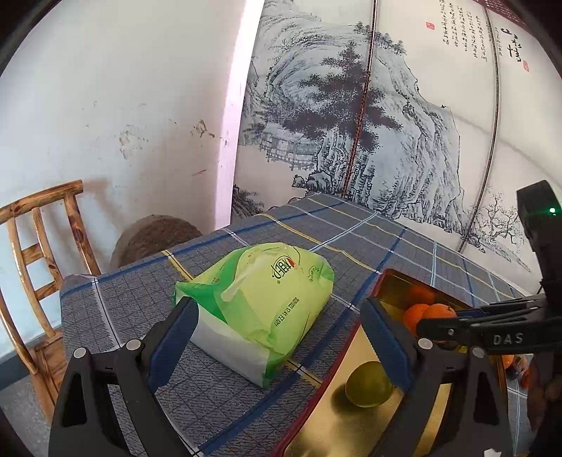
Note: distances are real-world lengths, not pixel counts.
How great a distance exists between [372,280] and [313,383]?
0.637 ft

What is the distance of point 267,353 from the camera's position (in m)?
0.122

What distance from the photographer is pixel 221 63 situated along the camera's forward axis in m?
0.671

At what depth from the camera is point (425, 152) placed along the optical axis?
21.78 inches

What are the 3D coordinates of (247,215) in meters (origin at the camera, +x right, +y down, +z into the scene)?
(-0.149, -0.109, 0.989)

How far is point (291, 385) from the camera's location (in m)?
0.144

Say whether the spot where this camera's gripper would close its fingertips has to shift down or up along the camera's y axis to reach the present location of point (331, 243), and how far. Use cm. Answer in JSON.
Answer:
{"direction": "up", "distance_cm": 2.7}

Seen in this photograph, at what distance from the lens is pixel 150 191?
2.317ft

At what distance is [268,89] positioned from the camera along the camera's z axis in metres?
0.714

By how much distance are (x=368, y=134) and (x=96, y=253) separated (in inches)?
41.32

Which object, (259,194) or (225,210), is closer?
(259,194)

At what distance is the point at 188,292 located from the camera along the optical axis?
146 millimetres

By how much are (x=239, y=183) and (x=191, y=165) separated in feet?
0.759

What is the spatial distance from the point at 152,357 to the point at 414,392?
8.9 cm

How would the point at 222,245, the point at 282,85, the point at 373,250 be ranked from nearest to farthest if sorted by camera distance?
the point at 222,245, the point at 373,250, the point at 282,85

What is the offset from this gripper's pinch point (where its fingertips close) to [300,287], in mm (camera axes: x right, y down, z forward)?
(16, 3, 37)

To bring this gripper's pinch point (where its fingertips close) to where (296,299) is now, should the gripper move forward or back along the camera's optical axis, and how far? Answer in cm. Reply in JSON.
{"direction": "forward", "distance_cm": 2.6}

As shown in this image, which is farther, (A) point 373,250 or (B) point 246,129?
(B) point 246,129

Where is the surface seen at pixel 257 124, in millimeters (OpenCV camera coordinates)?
(-90, -468, 796)

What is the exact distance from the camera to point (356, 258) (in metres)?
0.348

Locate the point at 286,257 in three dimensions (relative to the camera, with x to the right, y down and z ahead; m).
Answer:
(0.005, 0.015, 0.179)

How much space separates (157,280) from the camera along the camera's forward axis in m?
0.217

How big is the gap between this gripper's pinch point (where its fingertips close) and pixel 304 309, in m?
0.035

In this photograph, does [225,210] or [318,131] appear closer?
[318,131]

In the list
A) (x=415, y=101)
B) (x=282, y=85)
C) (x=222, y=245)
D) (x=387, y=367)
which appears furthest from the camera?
(x=282, y=85)

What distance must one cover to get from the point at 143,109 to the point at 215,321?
767 mm

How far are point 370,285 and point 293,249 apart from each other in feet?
0.490
